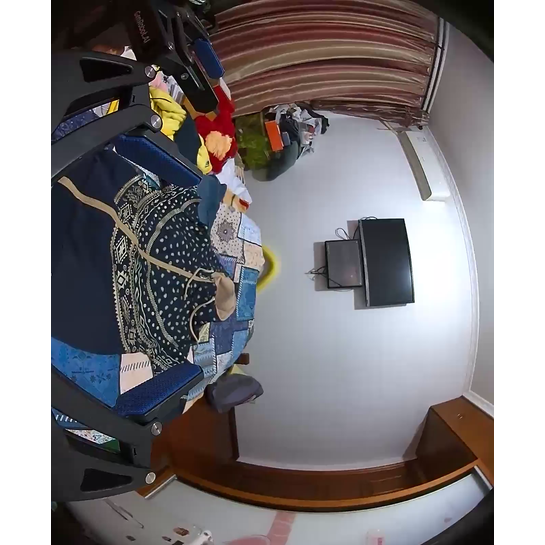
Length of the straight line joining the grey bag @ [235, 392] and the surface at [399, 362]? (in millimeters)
About 1431 mm.
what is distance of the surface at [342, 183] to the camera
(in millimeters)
About 1747 mm.
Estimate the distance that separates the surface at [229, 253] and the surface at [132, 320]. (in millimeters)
About 615 mm.
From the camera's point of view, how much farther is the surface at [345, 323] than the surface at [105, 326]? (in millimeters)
About 1354 mm.
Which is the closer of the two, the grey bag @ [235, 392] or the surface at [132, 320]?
The surface at [132, 320].
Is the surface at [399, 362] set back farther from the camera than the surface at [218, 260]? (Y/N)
Y.
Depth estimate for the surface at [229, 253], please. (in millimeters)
About 919 mm.
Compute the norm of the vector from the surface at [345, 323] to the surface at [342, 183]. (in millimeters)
About 1269 mm.
